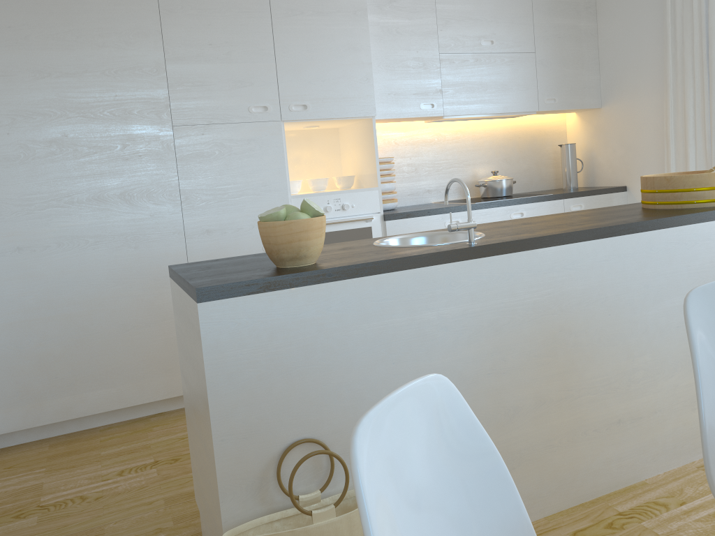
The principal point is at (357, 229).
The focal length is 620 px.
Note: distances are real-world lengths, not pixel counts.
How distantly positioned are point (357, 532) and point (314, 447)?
0.25 m

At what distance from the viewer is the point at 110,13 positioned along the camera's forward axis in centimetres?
313

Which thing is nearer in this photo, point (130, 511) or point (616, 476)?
point (616, 476)

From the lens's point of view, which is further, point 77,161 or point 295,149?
point 295,149

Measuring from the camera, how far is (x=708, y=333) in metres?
1.33

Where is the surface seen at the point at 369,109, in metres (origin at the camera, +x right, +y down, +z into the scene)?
(0.07, -0.72, 3.73)

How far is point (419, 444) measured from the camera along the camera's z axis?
87 centimetres

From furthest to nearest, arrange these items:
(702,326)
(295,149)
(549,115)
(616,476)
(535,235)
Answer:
(549,115) > (295,149) > (616,476) > (535,235) > (702,326)

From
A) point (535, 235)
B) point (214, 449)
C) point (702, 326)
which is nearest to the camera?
point (702, 326)

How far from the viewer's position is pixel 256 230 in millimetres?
3483

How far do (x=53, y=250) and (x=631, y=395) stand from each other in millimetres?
2686

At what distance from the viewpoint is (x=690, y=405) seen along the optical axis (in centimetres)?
235

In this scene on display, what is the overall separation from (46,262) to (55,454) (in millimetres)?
926

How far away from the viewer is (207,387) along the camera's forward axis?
1615mm

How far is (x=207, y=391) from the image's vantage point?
63.6 inches

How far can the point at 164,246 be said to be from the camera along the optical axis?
3.29m

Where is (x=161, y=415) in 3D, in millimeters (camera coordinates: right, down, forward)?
(-1065, 1015, 3360)

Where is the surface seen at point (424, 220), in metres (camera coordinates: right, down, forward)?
(0.43, -0.06, 3.91)

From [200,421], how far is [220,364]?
0.97ft

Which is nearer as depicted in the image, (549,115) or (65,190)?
(65,190)

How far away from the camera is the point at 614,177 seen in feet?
15.4

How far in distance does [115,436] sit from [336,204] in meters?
1.72

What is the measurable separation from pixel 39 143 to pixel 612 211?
8.90 ft
